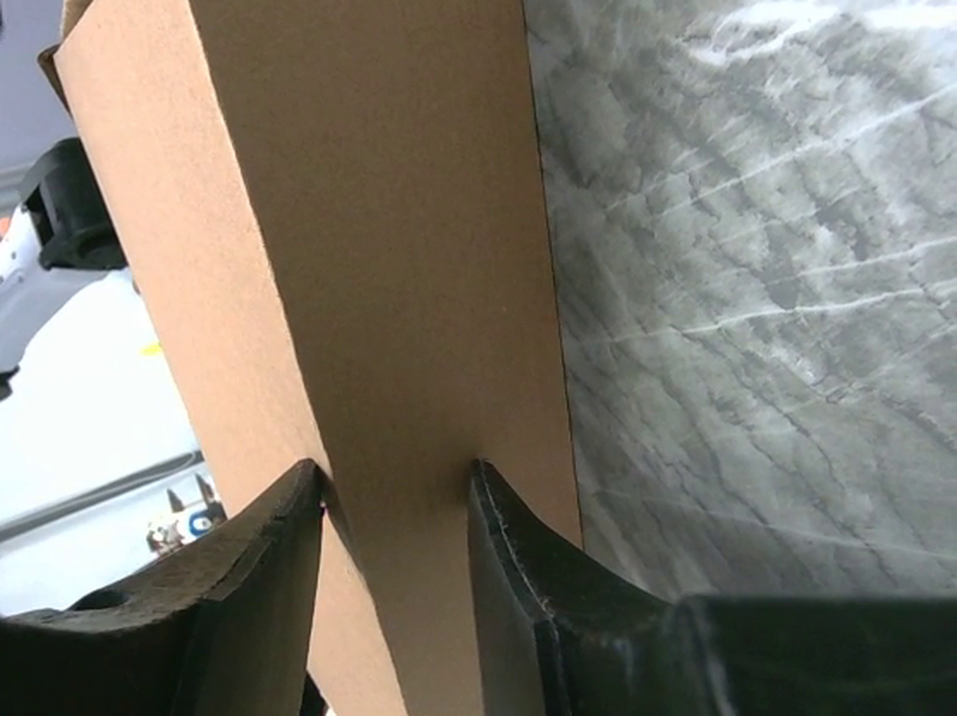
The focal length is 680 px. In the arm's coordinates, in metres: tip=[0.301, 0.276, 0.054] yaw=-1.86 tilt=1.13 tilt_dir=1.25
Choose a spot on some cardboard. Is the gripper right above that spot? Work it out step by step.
Cardboard: pixel (313, 155)
Going straight down, the gripper lands at: (538, 421)
Error right in the picture ≈ -0.016 m
Error up in the picture ≈ 0.070 m
Picture right, in the arm's axes = (cos(yaw), sin(yaw)) = (cos(-1.86), sin(-1.86)) = (-0.285, -0.958)
Picture up, in the arm's axes = (-sin(yaw), cos(yaw)) = (0.958, -0.285)
Move = error right * picture right + error up * picture up = -0.016 * (-0.285, -0.958) + 0.070 * (0.958, -0.285) = (0.072, -0.005) m
Target = tip + move = (0.301, 0.276) + (0.072, -0.005) = (0.373, 0.271) m
Length of the move = sqrt(0.072^2 + (-0.005)^2) = 0.072 m
Lined up (within 0.02 m)? 0.072 >= 0.02, so no
